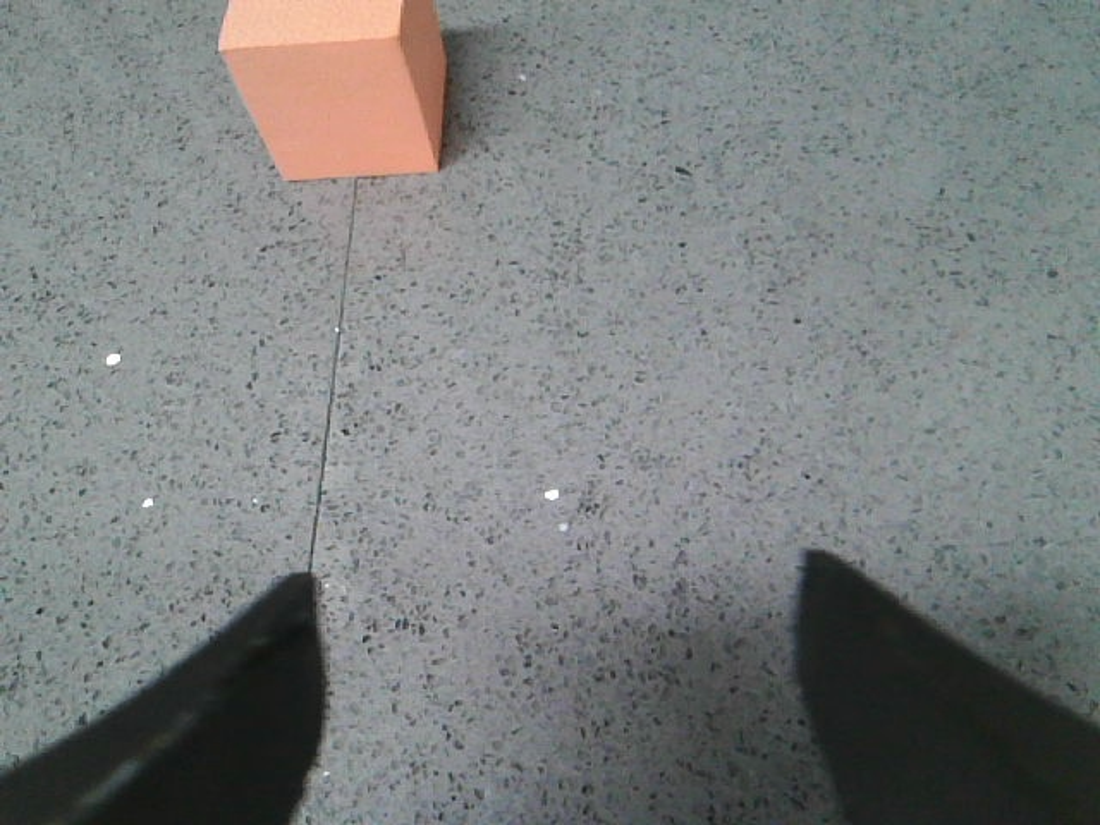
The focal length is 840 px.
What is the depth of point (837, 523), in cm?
24.4
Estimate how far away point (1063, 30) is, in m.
0.33
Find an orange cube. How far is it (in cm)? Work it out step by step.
Position in the image: (337, 78)
Opposite edges: (239, 90), (442, 90)
Size in the image = 442 - 239 = 203 px
True size ≈ 7.3 cm
Distance from the camera = focal length * true size / size in the image = 840 * 7.3 / 203 = 30.2 cm
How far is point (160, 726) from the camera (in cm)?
7.7
